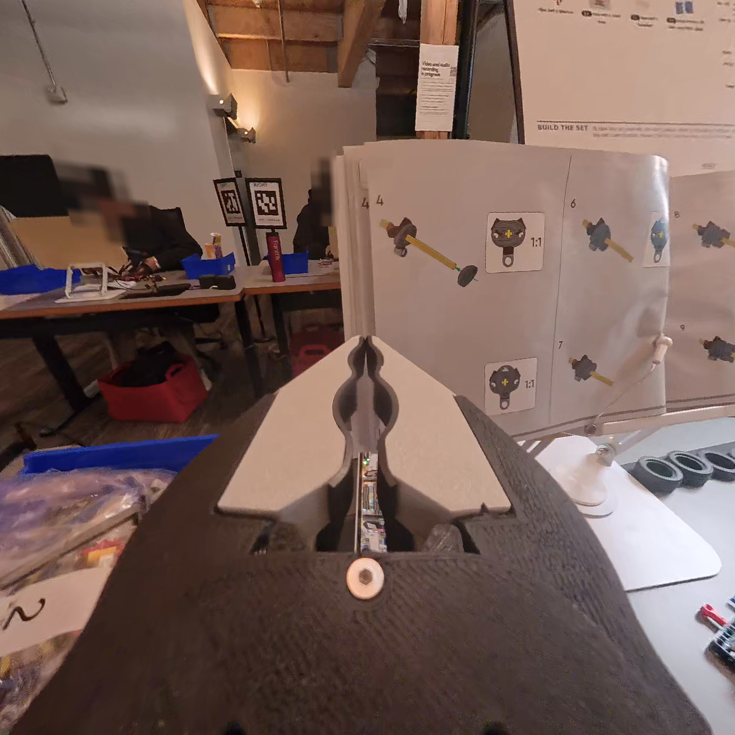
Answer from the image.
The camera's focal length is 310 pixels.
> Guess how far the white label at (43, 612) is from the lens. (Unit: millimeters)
193 millimeters
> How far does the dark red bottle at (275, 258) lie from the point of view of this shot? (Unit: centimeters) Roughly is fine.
148 centimeters
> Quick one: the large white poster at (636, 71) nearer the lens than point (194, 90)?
yes
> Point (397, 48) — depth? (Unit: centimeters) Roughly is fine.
499 centimeters
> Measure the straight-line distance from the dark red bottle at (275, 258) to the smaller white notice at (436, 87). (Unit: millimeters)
1689 millimeters
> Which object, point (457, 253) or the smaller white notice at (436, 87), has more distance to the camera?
the smaller white notice at (436, 87)
